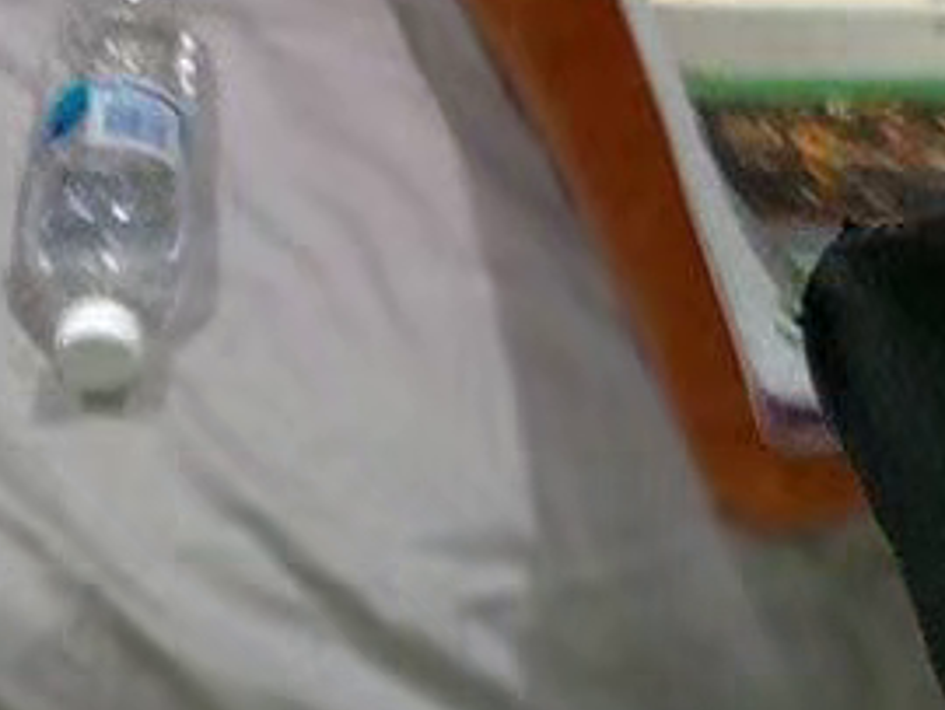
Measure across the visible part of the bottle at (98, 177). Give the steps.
Real size ≈ 5.9 cm
Edge pixels: (25, 172), (189, 184)
Apparent size = √((189 - 25)² + (184 - 172)²) = 164 px
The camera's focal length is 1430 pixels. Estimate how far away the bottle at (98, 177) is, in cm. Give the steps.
Depth = focal length × real size / apparent size = 1430 × 5.9 / 164 = 51.4 cm
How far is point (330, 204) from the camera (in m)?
0.527
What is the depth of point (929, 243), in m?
0.088
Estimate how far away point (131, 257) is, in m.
0.471
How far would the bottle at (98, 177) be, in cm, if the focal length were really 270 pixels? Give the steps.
Depth = focal length × real size / apparent size = 270 × 5.9 / 164 = 9.7 cm
